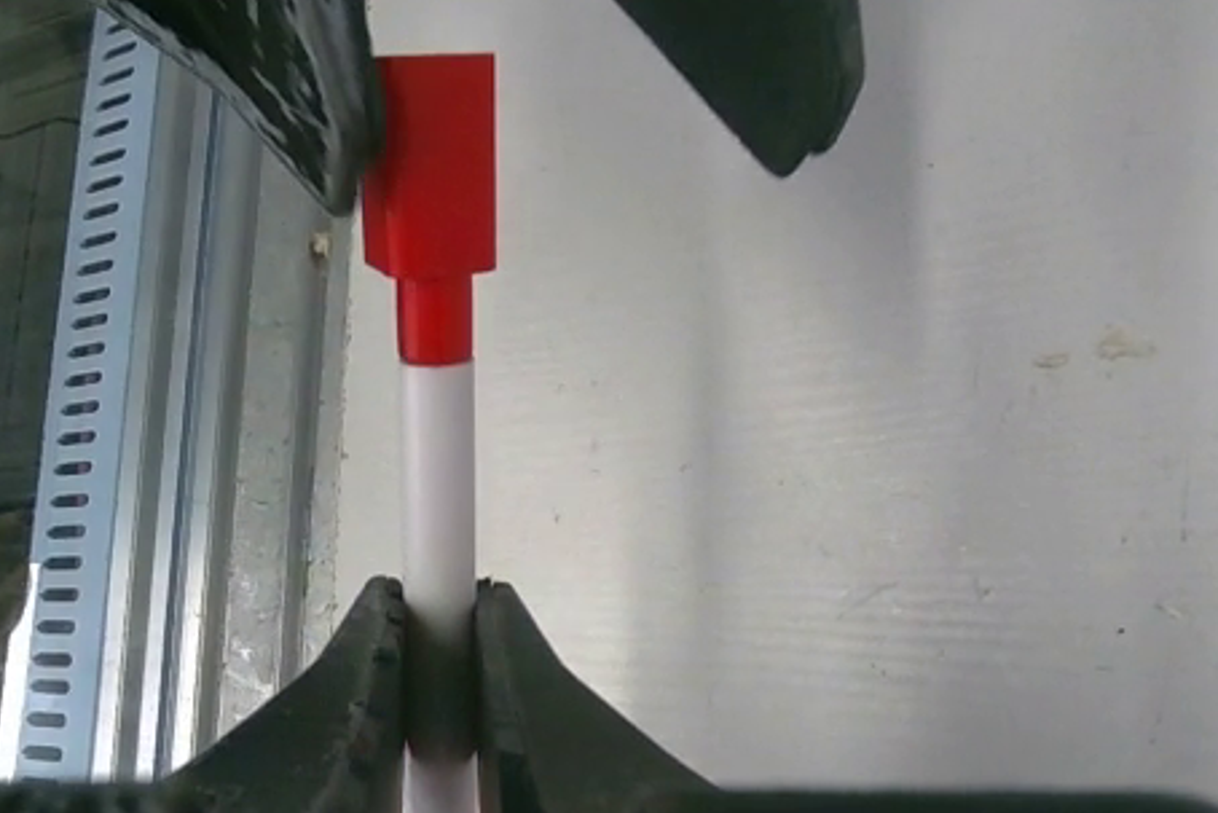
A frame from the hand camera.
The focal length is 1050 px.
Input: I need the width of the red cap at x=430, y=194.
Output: Around 1.4 cm.
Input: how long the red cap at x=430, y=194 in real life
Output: Around 3.2 cm.
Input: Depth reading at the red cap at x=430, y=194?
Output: Around 11.3 cm.
